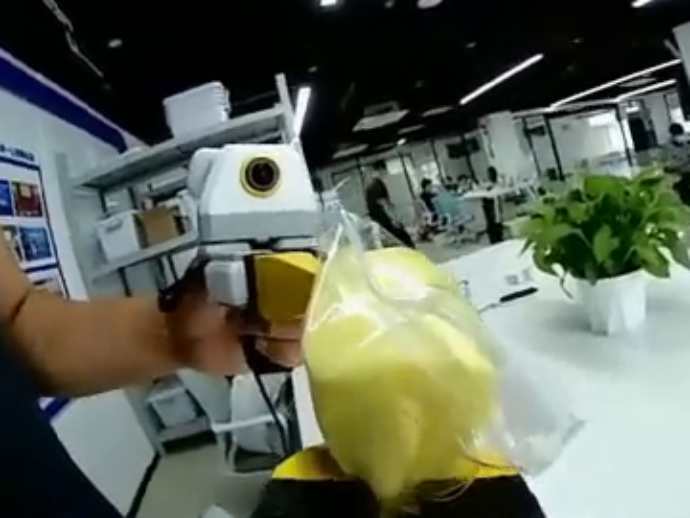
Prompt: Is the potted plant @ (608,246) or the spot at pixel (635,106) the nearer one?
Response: It looks like the potted plant @ (608,246) is nearer.

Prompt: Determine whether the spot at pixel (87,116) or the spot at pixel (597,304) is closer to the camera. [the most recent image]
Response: That's the spot at pixel (597,304).

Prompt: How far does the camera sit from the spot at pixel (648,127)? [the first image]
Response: I'd estimate 4.19 m.

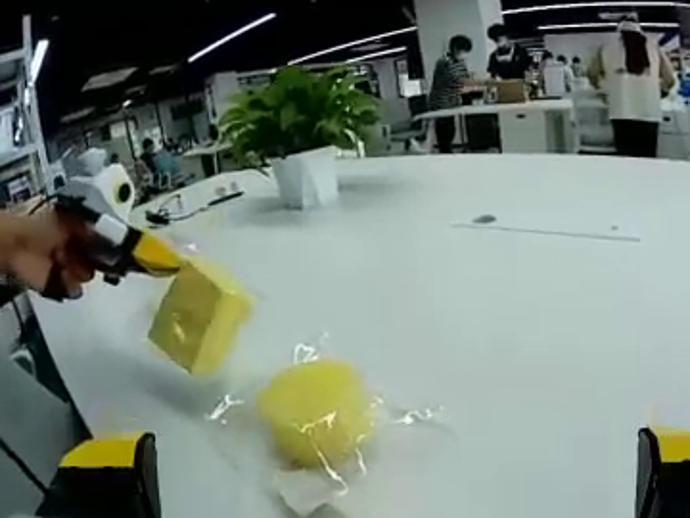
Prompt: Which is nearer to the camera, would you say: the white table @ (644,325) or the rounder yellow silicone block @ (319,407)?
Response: The rounder yellow silicone block, by the look of it.

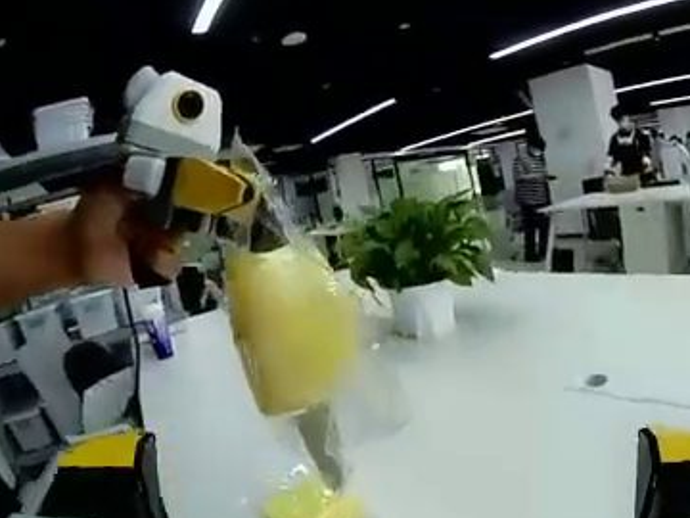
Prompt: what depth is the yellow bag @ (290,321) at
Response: It's 0.15 m away.

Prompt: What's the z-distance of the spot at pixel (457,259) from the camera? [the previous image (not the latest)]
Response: Estimated at 0.53 m.

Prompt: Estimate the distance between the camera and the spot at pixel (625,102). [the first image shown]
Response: About 4.49 m.

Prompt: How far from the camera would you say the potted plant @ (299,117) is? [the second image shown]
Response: The potted plant @ (299,117) sits about 0.80 m away.

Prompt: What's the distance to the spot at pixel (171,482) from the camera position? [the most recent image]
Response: Around 0.50 m.

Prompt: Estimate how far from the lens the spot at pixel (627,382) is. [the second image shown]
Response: I'd say 0.24 m.

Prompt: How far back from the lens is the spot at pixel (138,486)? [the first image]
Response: It's about 1.90 m away.

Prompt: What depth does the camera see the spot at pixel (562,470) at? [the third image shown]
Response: 0.37 m.

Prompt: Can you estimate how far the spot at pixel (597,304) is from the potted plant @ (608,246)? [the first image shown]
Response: Looks like 0.16 m.

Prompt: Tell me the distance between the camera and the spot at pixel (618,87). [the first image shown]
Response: Roughly 4.46 m.

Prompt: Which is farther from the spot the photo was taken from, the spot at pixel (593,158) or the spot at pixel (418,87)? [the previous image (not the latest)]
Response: The spot at pixel (418,87) sits farther back.

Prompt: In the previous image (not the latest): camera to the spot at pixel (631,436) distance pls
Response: I'd estimate 0.20 m.

